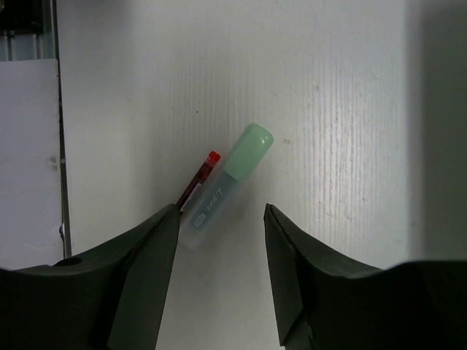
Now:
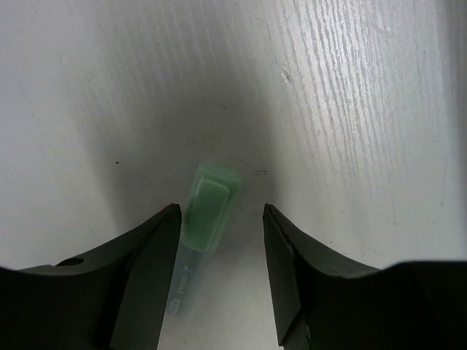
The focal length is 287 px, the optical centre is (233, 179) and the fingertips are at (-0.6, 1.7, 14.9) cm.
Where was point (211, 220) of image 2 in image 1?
[249, 158]
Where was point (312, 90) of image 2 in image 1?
[329, 98]
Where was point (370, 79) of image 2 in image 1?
[363, 100]
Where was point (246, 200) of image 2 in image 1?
[272, 157]
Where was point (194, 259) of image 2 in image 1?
[227, 185]
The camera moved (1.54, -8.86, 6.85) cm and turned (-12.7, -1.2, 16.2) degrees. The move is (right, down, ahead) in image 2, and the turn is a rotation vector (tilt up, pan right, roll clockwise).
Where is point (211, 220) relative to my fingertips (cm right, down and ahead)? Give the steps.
Match in image 1: (249, 158)
Lens distortion: small
Corrected for the turn = (249, 158) rotated by (12.7, 1.2, -16.2) degrees = (240, 88)
Disparity in y = 88 − 220 = -132 px
Pixels from centre = 88 − 179 = -91 px
Depth = (focal length × move down − pixels from centre × move ahead) / disparity = (287 × (-8.86) − (-91) × 6.85) / (-132) = (-2542.82 − (-623.35)) / (-132) = -1919.47 / (-132) = 14.5 cm
Right of the camera = (x − centre x) × depth / focal length = (211 − 233) × 14.5 / 287 = -1.1 cm
Down from the camera = (y − centre y) × depth / focal length = (220 − 179) × 14.5 / 287 = 2.1 cm
Offset = (right, down, depth) − fingertips = (-1.1, 2.1, 14.5) − (-0.6, 1.7, 14.9) = (-0.5, 0.4, -0.4) cm
Between the fingers? yes
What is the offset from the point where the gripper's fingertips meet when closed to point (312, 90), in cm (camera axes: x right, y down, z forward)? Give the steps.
Match in image 1: (329, 98)
Lens distortion: small
Corrected for the turn = (329, 98) rotated by (12.7, 1.2, -16.2) degrees = (307, -5)
Disparity in y = -5 − 90 = -95 px
Pixels from centre = -5 − 179 = -184 px
Depth = (focal length × move down − pixels from centre × move ahead) / disparity = (287 × (-8.86) − (-184) × 6.85) / (-95) = (-2542.82 − (-1260.4)) / (-95) = -1282.42 / (-95) = 13.5 cm
Right of the camera = (x − centre x) × depth / focal length = (312 − 233) × 13.5 / 287 = 3.7 cm
Down from the camera = (y − centre y) × depth / focal length = (90 − 179) × 13.5 / 287 = -4.2 cm
Offset = (right, down, depth) − fingertips = (3.7, -4.2, 13.5) − (-0.6, 1.7, 14.9) = (4.3, -5.9, -1.4) cm
Between the fingers? no
